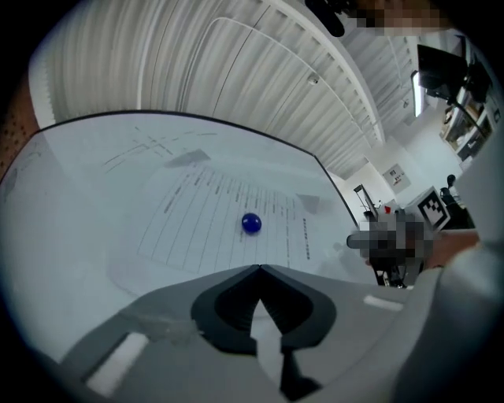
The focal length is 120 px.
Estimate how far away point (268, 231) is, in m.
0.174
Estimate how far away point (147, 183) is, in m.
0.129
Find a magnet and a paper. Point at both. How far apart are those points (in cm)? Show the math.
Magnet: at (250, 224), depth ~ 16.0 cm
Paper: at (212, 229), depth ~ 13.9 cm
Difference across the image ~ 4.7 cm
Depth difference = 16.0 - 13.9 = 2.1 cm
Total distance = sqrt(difference across the image**2 + depth difference**2) = sqrt(4.7**2 + 2.1**2) = 5.1 cm
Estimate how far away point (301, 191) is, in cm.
27.4
